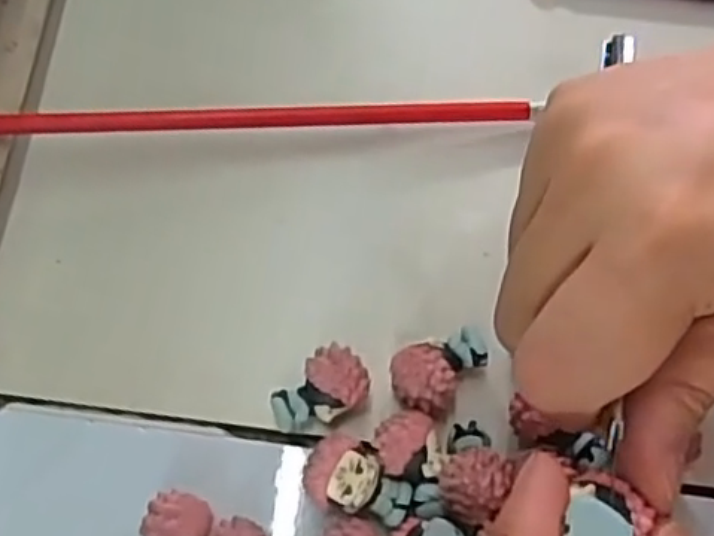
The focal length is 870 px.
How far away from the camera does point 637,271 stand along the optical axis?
0.160m

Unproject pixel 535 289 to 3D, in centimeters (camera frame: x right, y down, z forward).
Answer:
(3.7, 0.4, 18.4)

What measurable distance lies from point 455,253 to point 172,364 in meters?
0.095

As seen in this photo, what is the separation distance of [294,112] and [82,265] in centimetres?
8.4

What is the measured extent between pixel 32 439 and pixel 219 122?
0.113 metres

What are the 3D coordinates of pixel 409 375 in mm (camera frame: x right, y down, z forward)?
(14, 30, 244)

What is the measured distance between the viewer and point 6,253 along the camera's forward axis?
0.907ft

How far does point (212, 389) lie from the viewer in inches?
10.34

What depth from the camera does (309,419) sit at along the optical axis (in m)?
0.249

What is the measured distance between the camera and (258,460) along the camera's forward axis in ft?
0.836

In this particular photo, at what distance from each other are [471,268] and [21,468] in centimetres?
14.8

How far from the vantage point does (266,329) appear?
0.269m

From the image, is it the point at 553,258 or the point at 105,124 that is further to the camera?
the point at 105,124

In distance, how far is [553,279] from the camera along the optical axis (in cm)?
17.9

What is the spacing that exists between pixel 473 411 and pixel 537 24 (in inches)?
5.54

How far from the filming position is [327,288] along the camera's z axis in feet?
0.893

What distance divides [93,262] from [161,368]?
1.68 inches

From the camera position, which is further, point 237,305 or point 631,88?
point 237,305

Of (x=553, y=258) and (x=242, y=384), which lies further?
(x=242, y=384)

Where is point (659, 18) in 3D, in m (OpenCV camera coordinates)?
(0.105, -0.087, 0.303)

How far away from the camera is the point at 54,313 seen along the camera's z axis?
270mm
